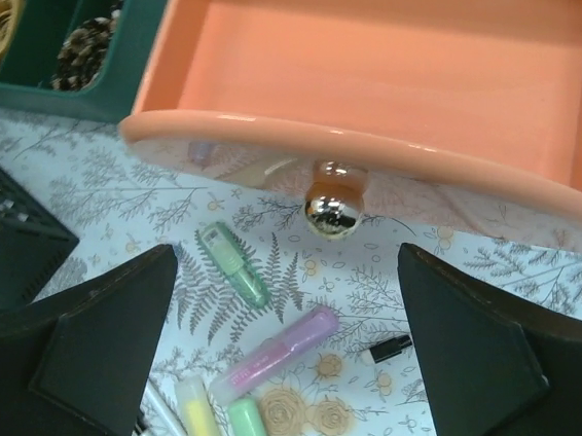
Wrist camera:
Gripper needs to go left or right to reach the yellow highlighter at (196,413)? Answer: Left, as far as I can tell.
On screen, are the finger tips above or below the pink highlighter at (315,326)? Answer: The finger tips appear above the pink highlighter at (315,326) in the picture.
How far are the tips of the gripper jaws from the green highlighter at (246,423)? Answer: I estimate 23.0 cm.
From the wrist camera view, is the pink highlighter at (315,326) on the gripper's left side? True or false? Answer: false
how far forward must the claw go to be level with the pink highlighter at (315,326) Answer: Around 4.9 cm to go.
